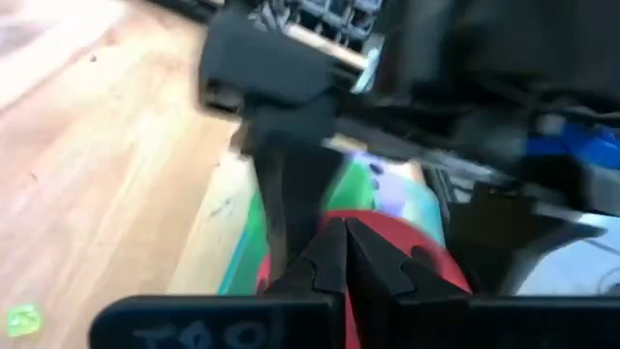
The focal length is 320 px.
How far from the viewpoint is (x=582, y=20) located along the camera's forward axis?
78mm

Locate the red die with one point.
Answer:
(417, 253)

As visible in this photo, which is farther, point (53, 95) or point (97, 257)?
point (53, 95)

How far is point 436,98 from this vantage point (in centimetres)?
11.2

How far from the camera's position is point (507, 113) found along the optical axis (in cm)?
12.0

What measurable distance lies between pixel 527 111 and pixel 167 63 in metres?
0.425

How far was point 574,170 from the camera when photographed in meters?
0.132

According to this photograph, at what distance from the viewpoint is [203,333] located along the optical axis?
0.120ft

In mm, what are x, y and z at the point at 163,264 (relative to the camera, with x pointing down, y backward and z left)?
(69, -251, 118)

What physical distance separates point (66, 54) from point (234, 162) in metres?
0.226

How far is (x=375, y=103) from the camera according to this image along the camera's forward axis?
4.59 inches

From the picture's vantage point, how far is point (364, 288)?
0.254 ft

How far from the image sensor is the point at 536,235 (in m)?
0.134

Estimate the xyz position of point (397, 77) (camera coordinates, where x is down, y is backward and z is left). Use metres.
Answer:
(-0.036, -0.112, -0.031)

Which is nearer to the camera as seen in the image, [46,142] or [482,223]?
[482,223]

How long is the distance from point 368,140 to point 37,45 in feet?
1.357

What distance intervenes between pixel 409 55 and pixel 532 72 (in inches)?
1.49

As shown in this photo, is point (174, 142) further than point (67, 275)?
Yes
